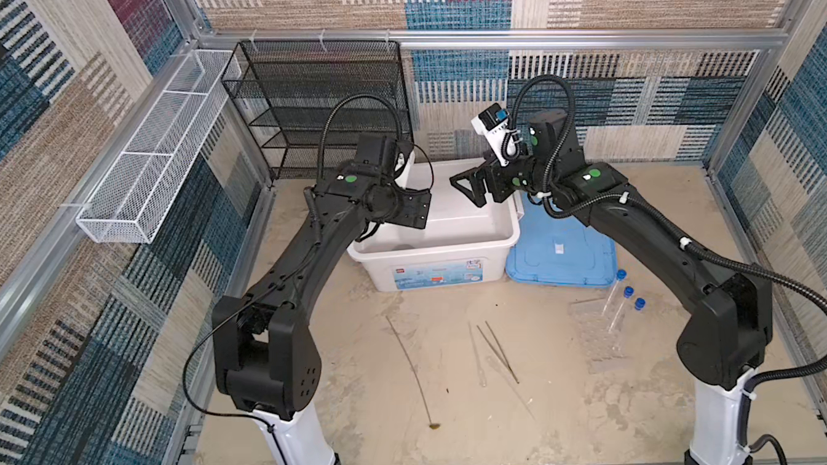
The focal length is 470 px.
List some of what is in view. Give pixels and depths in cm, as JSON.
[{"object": "metal tweezers", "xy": [505, 360], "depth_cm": 90.1}, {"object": "white wire mesh basket", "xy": [133, 205], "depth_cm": 71.1}]
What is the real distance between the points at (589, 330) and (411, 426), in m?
0.380
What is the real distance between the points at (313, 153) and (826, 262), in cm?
117.1
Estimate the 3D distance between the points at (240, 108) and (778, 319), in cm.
130.5
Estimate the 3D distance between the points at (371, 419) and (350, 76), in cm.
71.9
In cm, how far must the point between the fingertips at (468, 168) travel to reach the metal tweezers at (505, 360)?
37.9
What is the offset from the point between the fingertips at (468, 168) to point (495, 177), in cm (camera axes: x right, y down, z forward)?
4.5, 2.5, -9.7
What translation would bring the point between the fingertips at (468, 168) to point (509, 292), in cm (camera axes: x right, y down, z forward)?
8.6, 25.0, 16.6
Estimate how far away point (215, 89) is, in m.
0.855
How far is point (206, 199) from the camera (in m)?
0.990
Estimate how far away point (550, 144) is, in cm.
66.5
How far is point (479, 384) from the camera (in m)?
0.873
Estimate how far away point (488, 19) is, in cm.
96.7
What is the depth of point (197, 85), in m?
0.920
